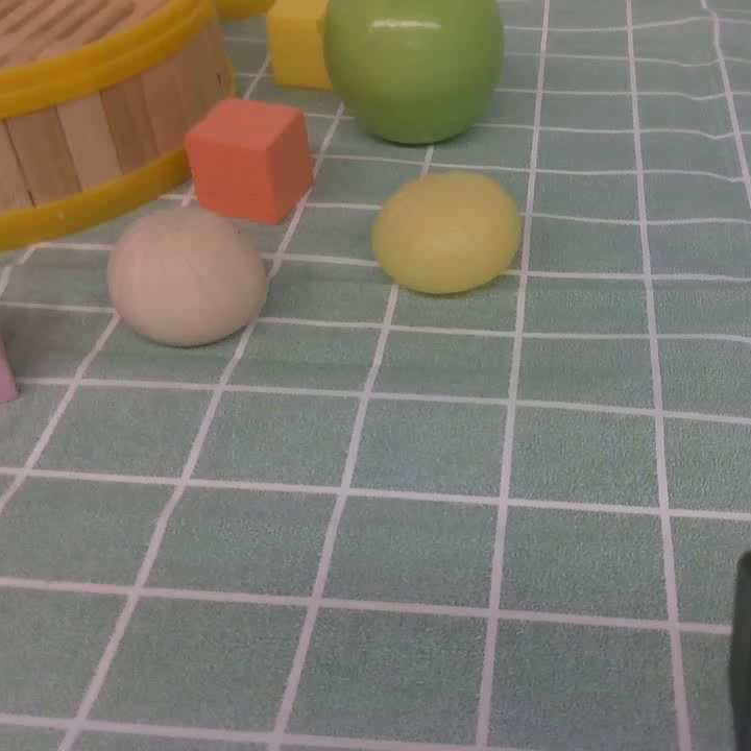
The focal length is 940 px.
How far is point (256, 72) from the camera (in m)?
0.480
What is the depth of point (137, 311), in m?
0.309
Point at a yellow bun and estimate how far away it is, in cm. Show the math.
Pixel: (447, 222)
Endpoints: (372, 232), (521, 232)
Apparent span = 521 − 372 = 149 px
Actual span ≈ 5.3 cm
Distance from the camera = focal length × actual span / apparent span = 940 × 5.3 / 149 = 33.4 cm
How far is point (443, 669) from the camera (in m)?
0.227
